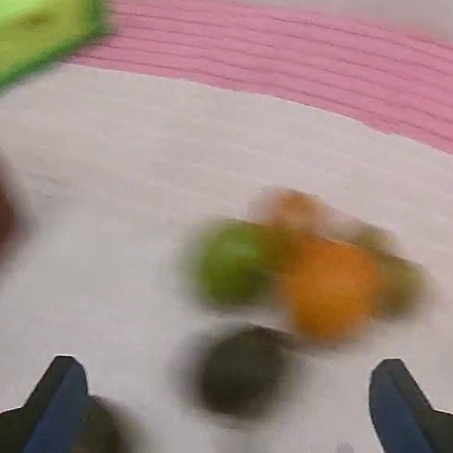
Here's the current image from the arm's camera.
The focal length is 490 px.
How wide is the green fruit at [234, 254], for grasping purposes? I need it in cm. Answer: 3.0 cm
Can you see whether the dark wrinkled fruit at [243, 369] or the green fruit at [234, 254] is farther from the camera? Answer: the green fruit
